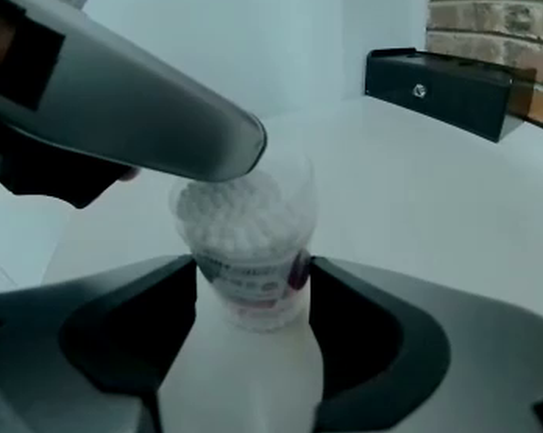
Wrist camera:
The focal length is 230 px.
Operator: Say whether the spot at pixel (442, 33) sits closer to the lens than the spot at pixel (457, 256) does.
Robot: No.
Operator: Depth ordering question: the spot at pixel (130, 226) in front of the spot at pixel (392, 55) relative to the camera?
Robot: Yes.
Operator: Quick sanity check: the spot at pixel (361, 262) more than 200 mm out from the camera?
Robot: No.
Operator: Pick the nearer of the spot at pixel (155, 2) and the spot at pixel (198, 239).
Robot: The spot at pixel (198, 239).
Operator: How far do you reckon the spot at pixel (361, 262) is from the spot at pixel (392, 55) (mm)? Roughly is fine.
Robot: 406 mm.
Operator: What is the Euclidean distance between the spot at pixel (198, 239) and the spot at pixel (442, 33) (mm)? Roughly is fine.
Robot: 533 mm.
